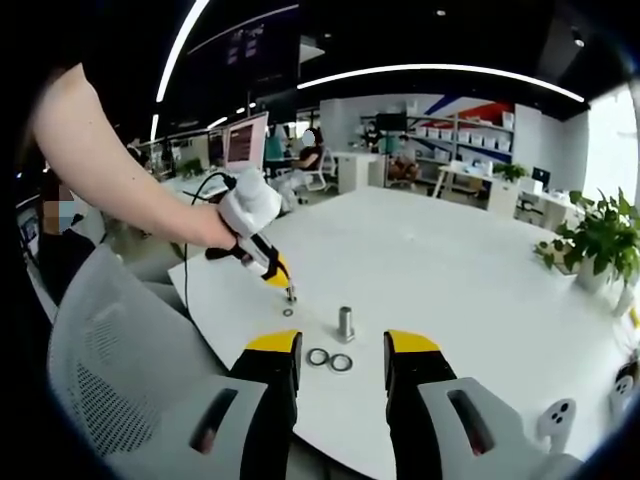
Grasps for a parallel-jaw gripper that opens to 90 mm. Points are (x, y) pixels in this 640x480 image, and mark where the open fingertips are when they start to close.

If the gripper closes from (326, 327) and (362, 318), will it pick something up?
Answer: Yes

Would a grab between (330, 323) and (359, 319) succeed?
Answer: Yes

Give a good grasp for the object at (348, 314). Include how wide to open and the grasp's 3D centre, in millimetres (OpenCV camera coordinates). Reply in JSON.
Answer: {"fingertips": [[328, 330], [361, 316]], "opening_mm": 59, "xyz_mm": [16, 131, 308]}

